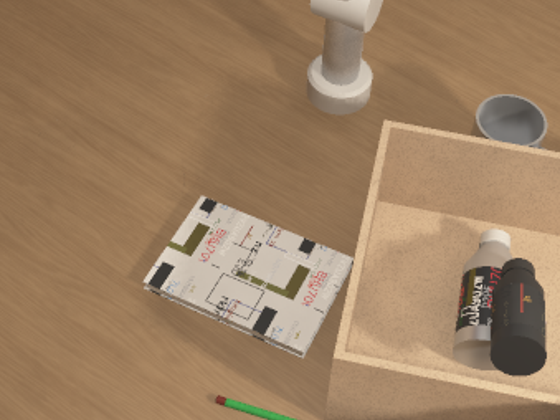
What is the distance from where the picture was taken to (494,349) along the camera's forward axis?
80.2 centimetres

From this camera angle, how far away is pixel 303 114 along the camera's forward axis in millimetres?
1088

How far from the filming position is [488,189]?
962 mm

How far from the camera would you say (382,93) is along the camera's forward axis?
1111 millimetres

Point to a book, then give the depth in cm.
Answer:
(250, 275), 94.6 cm

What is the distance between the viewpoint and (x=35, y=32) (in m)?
1.155

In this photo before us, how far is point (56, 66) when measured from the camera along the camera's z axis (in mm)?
1122

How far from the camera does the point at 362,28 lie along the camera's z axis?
0.982 metres
